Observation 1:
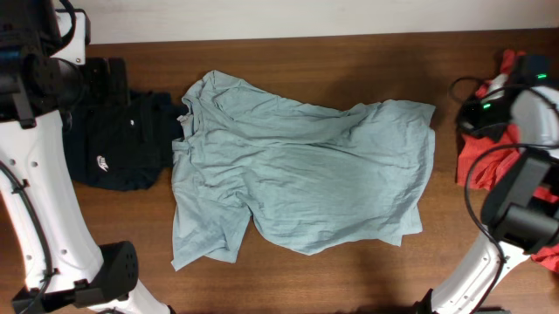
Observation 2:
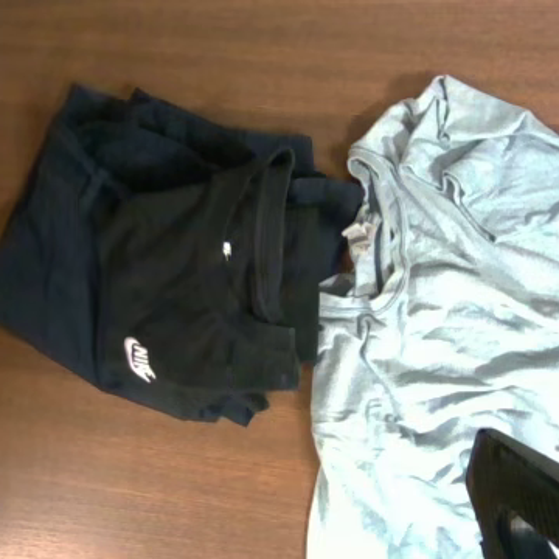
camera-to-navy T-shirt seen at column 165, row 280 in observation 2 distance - 40 centimetres
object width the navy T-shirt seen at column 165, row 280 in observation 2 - 30 centimetres
